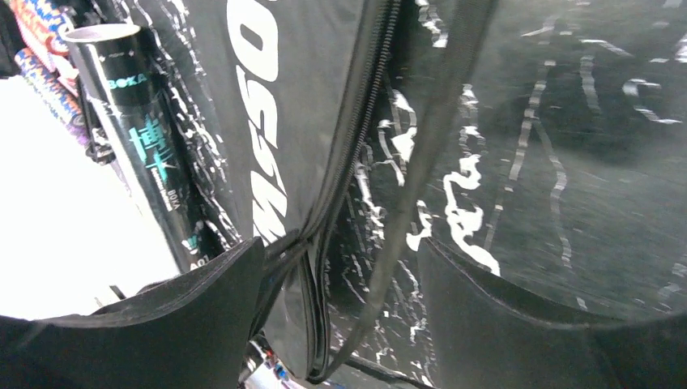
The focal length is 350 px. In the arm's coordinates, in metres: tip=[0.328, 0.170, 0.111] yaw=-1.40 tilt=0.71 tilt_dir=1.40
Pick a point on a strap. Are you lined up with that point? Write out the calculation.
Strap: at (471, 18)
Spot straight below the gripper: (443, 156)
Error right in the picture: about 0.001 m
Error up in the picture: about 0.076 m
Picture right, in the arm's axes = (cos(yaw), sin(yaw)) = (cos(-1.40), sin(-1.40)) = (0.170, -0.985)
Picture up, in the arm's axes = (-sin(yaw), cos(yaw)) = (0.985, 0.170)
Move = error right * picture right + error up * picture up = 0.001 * (0.170, -0.985) + 0.076 * (0.985, 0.170) = (0.075, 0.012) m
New position = tip + move = (0.328, 0.170) + (0.075, 0.012) = (0.403, 0.182) m
Distance to move = sqrt(0.075^2 + 0.012^2) = 0.076 m
Lined up (within 0.02 m)? 0.076 >= 0.02, so no
